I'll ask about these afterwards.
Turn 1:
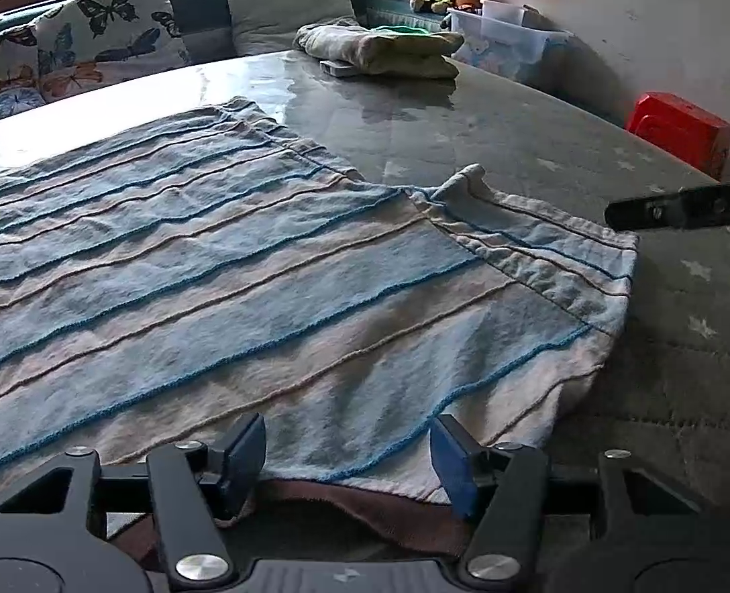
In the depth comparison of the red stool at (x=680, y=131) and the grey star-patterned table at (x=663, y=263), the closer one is the grey star-patterned table.
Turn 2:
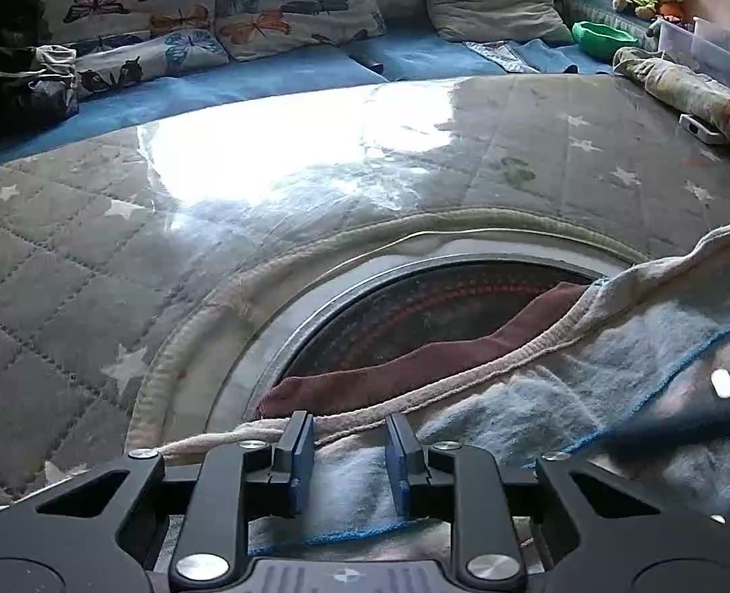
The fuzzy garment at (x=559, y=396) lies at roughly 18.0 cm from the camera.
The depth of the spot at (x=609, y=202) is 29.9 cm.
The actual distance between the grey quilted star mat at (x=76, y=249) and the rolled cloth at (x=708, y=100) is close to 56.8 cm.
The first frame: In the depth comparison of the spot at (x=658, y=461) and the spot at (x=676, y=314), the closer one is the spot at (x=658, y=461).
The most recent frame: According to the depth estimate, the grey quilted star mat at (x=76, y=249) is 24.0 cm from the camera.
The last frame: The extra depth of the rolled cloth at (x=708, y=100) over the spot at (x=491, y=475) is 30.2 cm.
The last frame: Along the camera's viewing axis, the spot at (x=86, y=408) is 17.4 cm out.
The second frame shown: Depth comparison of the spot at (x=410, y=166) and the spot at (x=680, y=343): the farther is the spot at (x=410, y=166).
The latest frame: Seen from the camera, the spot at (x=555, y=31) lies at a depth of 167.0 cm.
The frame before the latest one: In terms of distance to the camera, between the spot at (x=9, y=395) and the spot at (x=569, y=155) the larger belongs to the spot at (x=569, y=155).
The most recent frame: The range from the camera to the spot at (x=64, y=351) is 19.1 cm.
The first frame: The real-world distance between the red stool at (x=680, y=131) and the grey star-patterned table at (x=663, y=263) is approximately 119.1 cm.
